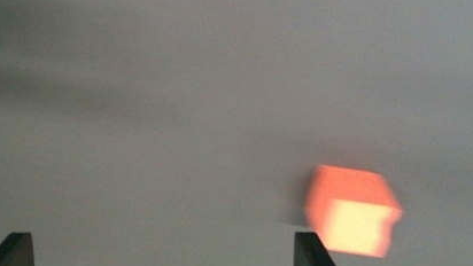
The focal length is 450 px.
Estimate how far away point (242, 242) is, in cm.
53.1
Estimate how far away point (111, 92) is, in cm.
46.5
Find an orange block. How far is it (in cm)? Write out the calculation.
Location: (354, 209)
Endpoints: (347, 251), (359, 169)
Apparent size = √((359 − 347)² + (251 − 169)²) = 83 px
Physical size ≈ 8.6 cm
Distance = focal length × physical size / apparent size = 450 × 8.6 / 83 = 46.6 cm
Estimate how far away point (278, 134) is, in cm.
47.2
